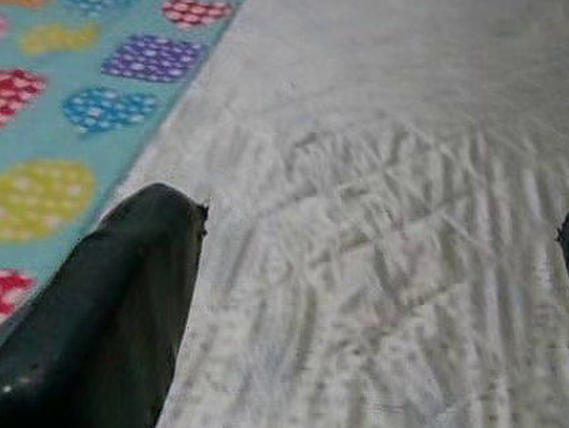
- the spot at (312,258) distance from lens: 58.3 cm
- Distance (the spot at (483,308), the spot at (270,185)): 28.1 cm
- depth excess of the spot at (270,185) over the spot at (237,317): 13.6 cm
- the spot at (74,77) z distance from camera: 82.2 cm
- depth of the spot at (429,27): 99.3 cm
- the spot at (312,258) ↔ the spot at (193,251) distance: 48.7 cm
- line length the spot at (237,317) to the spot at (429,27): 71.3 cm
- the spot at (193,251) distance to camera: 9.9 cm
